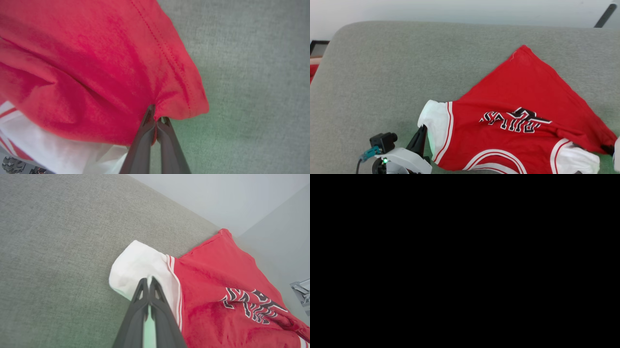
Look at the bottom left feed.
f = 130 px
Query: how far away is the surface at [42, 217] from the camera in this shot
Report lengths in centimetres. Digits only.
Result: 14.3
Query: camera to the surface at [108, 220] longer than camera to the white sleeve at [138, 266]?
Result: Yes.
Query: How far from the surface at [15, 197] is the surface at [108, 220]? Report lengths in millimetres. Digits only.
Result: 108
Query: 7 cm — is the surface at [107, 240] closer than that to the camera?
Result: No.
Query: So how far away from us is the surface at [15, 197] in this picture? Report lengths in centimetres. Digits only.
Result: 14.1
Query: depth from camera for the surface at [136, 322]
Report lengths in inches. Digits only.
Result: 2.6
